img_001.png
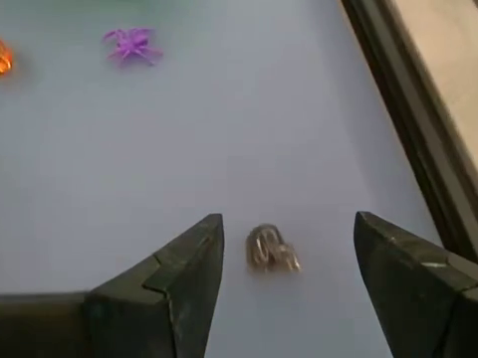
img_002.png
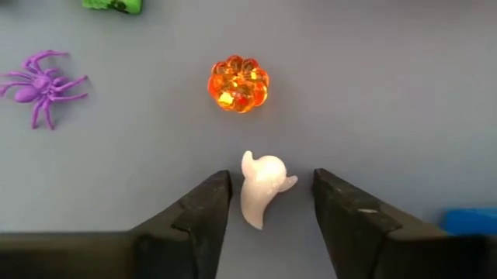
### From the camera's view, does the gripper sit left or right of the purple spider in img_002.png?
Right

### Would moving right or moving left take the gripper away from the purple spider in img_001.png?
Right

